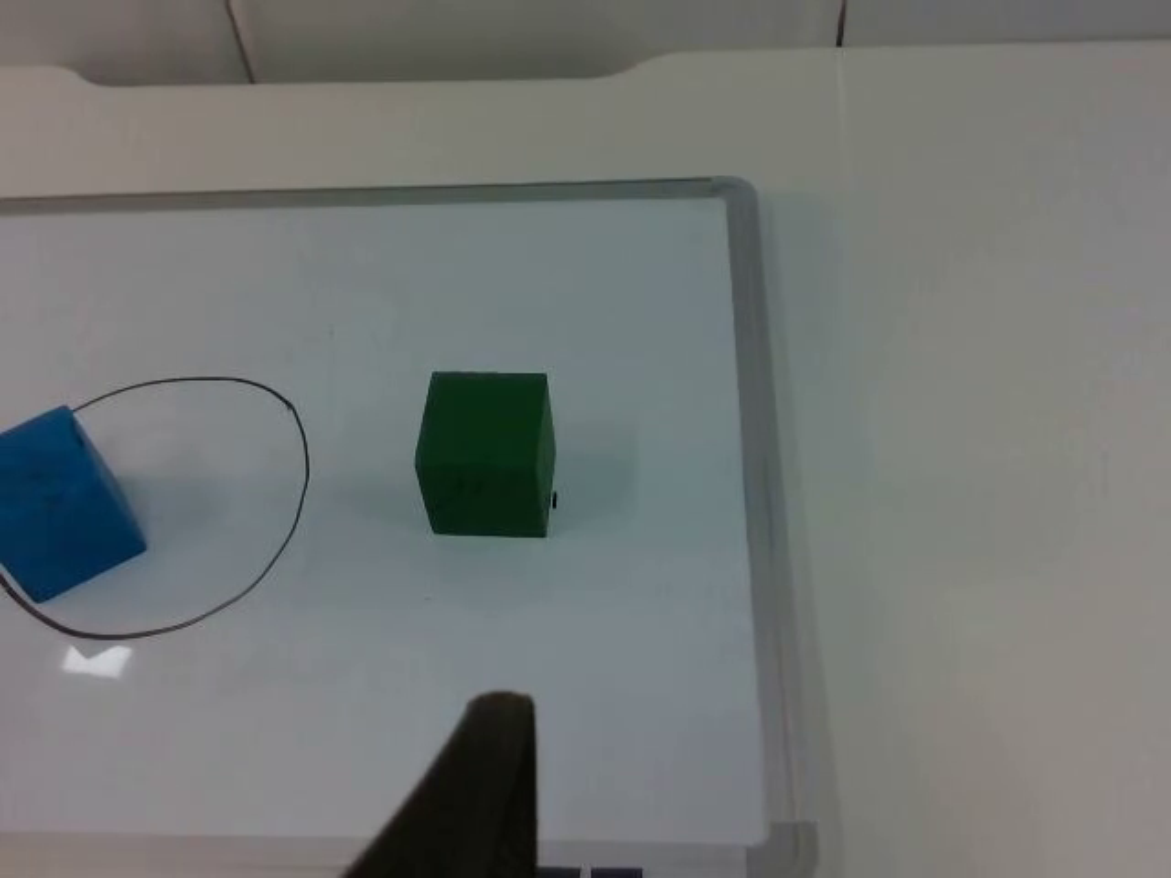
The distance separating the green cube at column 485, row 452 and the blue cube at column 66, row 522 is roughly 16.7 cm.
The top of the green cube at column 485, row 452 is 5.4 cm above the work surface.
